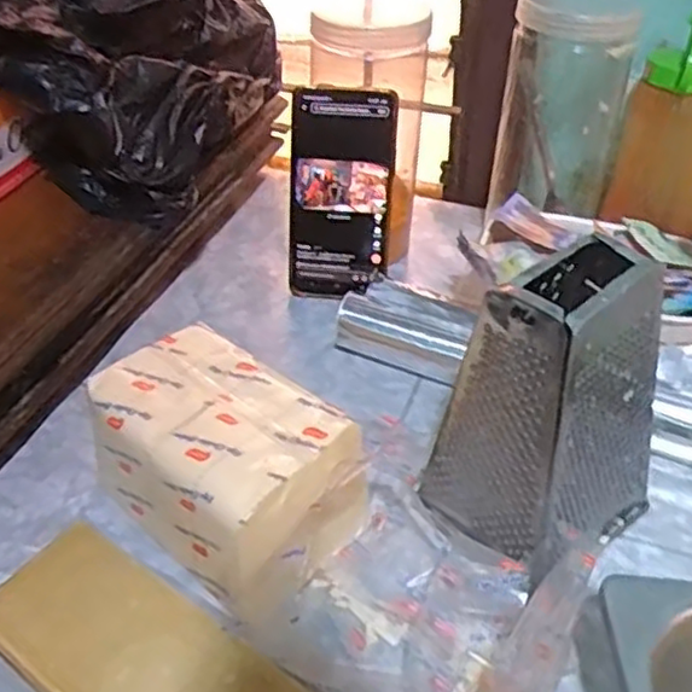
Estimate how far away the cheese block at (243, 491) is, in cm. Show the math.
Opposite edges: (124, 357), (333, 556)
Actual size: about 15.9 cm
Size in the image = sqrt((333 - 124)^2 + (556 - 357)^2) = 289 px
Focal length: about 780 px
Distance from the camera = focal length * actual size / size in the image = 780 * 15.9 / 289 = 42.9 cm
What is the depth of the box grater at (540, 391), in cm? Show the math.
Opposite edges: (647, 256), (531, 588)
Actual size: about 18.2 cm
Size in the image = sqrt((647 - 531)^2 + (588 - 256)^2) = 352 px
Distance from the camera = focal length * actual size / size in the image = 780 * 18.2 / 352 = 40.3 cm
